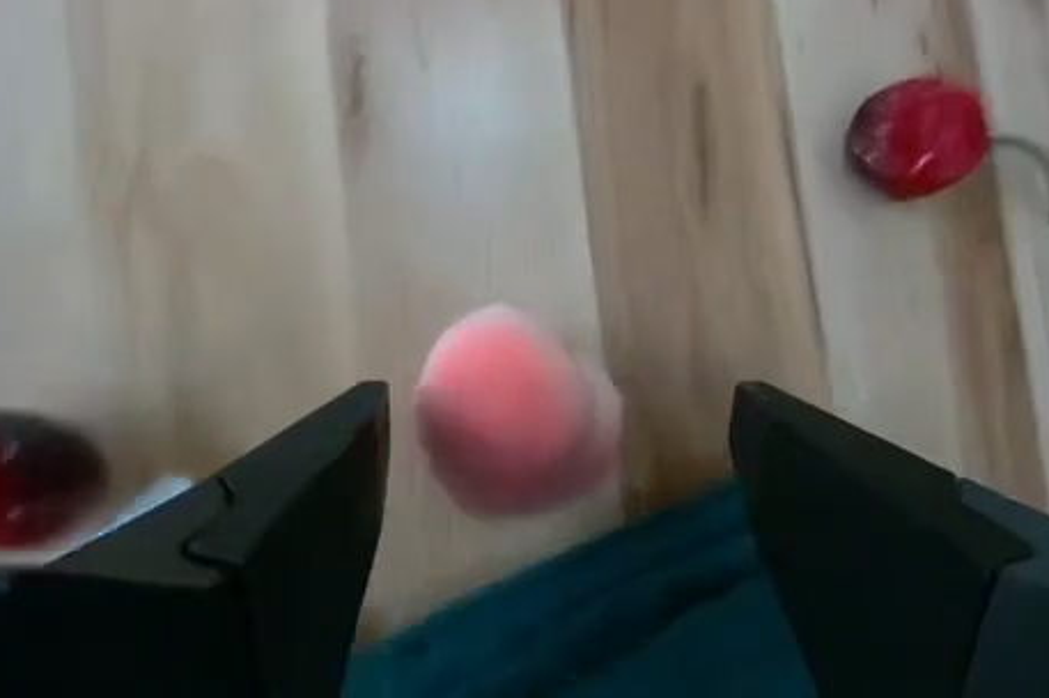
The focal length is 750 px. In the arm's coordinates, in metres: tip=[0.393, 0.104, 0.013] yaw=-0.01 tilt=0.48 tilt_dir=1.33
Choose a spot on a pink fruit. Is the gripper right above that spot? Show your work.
Pink fruit: at (515, 412)
Going straight down, the gripper lands at: (576, 421)
Error right in the image ≈ -0.009 m
Error up in the image ≈ 0.002 m
Image right, in the arm's axes = (cos(yaw), sin(yaw)) = (cos(-0.01), sin(-0.01)) = (1.000, -0.010)
Image up, in the arm's axes = (-sin(yaw), cos(yaw)) = (0.010, 1.000)
Move = error right * image right + error up * image up = -0.009 * (1.000, -0.010) + 0.002 * (0.010, 1.000) = (-0.009, 0.002) m
New position = tip + move = (0.393, 0.104) + (-0.009, 0.002) = (0.384, 0.106) m
Distance to move = sqrt((-0.009)^2 + 0.002^2) = 0.009 m
Lined up (within 0.02 m)? 0.009 < 0.02, so yes
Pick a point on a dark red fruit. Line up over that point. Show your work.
Dark red fruit: at (3, 481)
Going straight down, the gripper lands at: (576, 421)
Error right in the image ≈ -0.082 m
Error up in the image ≈ -0.008 m
Image right, in the arm's axes = (cos(yaw), sin(yaw)) = (cos(-0.01), sin(-0.01)) = (1.000, -0.010)
Image up, in the arm's axes = (-sin(yaw), cos(yaw)) = (0.010, 1.000)
Move = error right * image right + error up * image up = -0.082 * (1.000, -0.010) + (-0.008) * (0.010, 1.000) = (-0.082, -0.007) m
New position = tip + move = (0.393, 0.104) + (-0.082, -0.007) = (0.311, 0.097) m
Distance to move = sqrt((-0.082)^2 + (-0.007)^2) = 0.082 m
Lined up before the move (within 0.02 m)? 0.082 >= 0.02, so no
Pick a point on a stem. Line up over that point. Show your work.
Stem: at (1047, 168)
Going straight down, the gripper lands at: (576, 421)
Error right in the image ≈ 0.108 m
Error up in the image ≈ 0.049 m
Image right, in the arm's axes = (cos(yaw), sin(yaw)) = (cos(-0.01), sin(-0.01)) = (1.000, -0.010)
Image up, in the arm's axes = (-sin(yaw), cos(yaw)) = (0.010, 1.000)
Move = error right * image right + error up * image up = 0.108 * (1.000, -0.010) + 0.049 * (0.010, 1.000) = (0.108, 0.048) m
New position = tip + move = (0.393, 0.104) + (0.108, 0.048) = (0.501, 0.152) m
Distance to move = sqrt(0.108^2 + 0.048^2) = 0.118 m
Lined up before the move (within 0.02 m)? 0.118 >= 0.02, so no
